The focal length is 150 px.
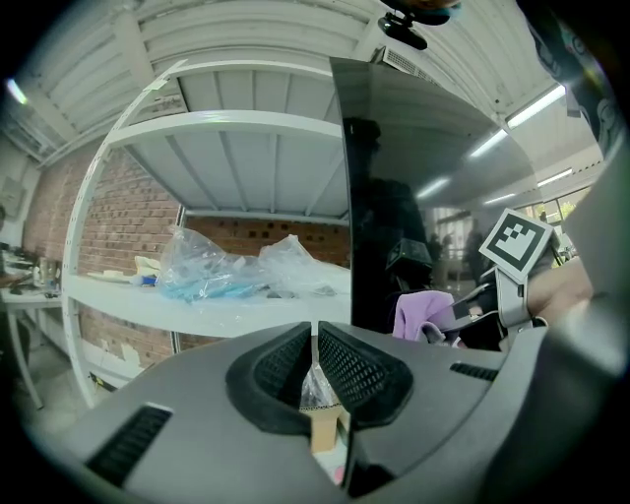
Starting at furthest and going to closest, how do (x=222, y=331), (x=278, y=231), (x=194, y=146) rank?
1. (x=278, y=231)
2. (x=194, y=146)
3. (x=222, y=331)

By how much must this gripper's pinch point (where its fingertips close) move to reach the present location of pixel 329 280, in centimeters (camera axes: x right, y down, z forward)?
(3.0, 2.5, 25.2)

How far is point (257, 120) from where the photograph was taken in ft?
0.881

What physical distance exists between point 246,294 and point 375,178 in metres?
0.284

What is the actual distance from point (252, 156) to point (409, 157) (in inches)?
17.28

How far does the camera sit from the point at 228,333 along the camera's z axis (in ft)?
0.642

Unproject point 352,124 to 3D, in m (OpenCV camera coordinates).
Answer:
(0.071, -0.226, 0.219)

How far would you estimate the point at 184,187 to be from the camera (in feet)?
1.723

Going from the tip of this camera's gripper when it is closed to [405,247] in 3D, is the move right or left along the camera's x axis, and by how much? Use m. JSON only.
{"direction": "right", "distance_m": 0.132}

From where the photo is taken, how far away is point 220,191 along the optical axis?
609mm

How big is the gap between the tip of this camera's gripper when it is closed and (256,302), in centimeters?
15.3

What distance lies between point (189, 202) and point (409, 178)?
3.208 feet

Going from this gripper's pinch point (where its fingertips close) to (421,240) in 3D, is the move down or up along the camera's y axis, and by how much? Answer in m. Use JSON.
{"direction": "up", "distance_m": 0.066}

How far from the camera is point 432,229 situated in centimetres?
21.3

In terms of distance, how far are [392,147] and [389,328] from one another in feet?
1.014

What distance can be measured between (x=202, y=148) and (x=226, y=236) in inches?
23.07

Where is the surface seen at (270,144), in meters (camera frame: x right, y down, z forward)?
(-0.125, -0.297, 0.362)

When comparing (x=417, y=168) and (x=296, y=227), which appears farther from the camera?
(x=296, y=227)

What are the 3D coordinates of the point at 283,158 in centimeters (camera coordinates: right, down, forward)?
(-10.0, -29.0, 43.3)

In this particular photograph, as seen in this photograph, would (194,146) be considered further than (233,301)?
Yes

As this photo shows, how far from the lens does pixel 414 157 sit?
0.729ft

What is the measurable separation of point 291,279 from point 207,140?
1.505 ft

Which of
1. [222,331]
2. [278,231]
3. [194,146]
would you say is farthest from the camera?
[278,231]

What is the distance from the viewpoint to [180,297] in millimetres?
188

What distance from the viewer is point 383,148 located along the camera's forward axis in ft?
0.719

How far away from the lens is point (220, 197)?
26.27 inches

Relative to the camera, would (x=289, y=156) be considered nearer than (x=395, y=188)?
No
